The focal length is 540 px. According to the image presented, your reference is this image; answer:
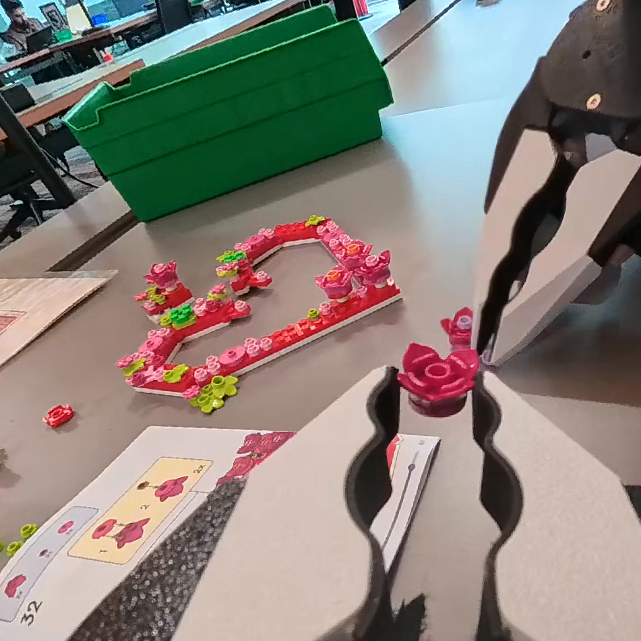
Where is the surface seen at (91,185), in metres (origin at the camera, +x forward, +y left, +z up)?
(3.873, 1.315, 0.748)

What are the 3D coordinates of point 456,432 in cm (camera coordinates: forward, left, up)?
(22.7, -6.0, -4.9)

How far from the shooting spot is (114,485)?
27.8 centimetres

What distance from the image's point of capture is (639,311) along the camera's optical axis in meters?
0.248

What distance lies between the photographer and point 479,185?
435 millimetres

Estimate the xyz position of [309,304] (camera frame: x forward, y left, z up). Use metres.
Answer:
(0.370, 0.004, 0.007)

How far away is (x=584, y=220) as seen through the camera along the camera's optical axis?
219 mm

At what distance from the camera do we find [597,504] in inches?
3.10

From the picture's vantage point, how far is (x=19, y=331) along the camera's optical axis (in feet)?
1.618

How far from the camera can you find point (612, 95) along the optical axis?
0.220 meters

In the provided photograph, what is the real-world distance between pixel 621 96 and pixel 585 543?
0.675 ft

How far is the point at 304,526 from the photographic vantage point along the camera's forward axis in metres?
0.083

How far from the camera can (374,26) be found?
9.397ft
